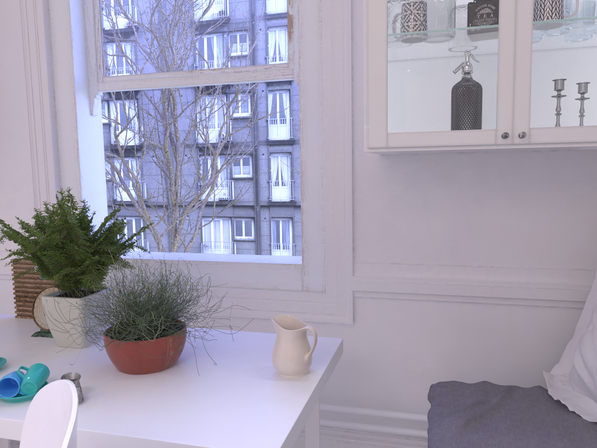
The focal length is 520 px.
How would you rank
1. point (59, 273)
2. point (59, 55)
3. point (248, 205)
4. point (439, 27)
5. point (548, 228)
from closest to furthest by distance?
point (439, 27)
point (59, 273)
point (548, 228)
point (59, 55)
point (248, 205)

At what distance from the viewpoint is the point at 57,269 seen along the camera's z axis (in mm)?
1627

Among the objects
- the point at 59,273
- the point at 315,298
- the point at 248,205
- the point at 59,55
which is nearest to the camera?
the point at 59,273

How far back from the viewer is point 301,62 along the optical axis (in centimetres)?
199

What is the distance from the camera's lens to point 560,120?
1388 millimetres

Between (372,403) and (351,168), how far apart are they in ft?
3.02

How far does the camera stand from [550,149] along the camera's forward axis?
1648 millimetres

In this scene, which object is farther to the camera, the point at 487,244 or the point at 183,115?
the point at 183,115

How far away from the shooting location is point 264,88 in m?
5.45

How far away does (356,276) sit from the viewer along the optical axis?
1972 mm

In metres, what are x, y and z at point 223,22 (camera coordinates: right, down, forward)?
(-0.32, -0.85, 2.17)

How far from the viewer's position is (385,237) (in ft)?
6.38

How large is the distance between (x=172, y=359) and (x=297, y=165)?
411cm

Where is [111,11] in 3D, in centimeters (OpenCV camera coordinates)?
(-83, -95, 231)

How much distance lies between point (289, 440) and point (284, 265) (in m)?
1.02

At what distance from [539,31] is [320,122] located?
84cm

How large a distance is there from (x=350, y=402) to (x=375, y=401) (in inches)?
4.1

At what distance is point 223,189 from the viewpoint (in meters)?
5.71

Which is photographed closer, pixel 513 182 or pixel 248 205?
pixel 513 182

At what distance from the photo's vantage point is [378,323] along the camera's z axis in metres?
1.99

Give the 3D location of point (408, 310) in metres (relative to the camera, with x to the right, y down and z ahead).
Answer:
(0.42, 0.33, 1.95)

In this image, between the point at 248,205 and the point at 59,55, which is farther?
the point at 248,205

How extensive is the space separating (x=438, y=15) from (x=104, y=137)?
210 inches
